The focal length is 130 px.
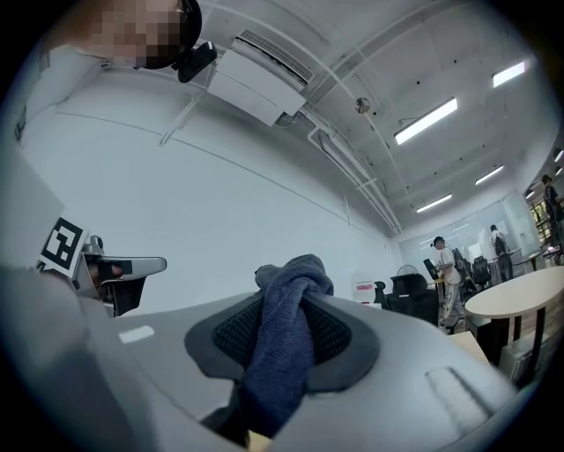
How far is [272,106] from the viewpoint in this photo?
1174 mm

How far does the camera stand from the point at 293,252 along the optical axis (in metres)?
1.162

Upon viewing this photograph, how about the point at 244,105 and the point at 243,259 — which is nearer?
the point at 243,259

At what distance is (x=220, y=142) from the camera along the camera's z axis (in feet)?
3.637

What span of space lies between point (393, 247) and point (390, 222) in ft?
5.344

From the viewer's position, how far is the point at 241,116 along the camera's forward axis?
4.884 feet

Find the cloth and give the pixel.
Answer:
(288,340)

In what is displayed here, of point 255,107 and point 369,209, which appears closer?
point 255,107

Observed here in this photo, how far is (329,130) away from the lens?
56.32 inches

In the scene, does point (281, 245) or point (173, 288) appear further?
point (281, 245)

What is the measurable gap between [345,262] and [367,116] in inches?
76.85

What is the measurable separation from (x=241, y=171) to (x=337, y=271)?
4.962 feet

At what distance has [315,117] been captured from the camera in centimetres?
132.2

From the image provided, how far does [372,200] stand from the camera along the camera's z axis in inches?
98.22

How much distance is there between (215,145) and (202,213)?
0.718 meters

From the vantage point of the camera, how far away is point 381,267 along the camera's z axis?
2624 mm

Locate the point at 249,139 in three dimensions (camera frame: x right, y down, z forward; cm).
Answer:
(-39.2, -104.5, 140.9)

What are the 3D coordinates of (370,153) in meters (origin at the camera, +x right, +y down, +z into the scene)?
(1.996, -1.645, 2.459)
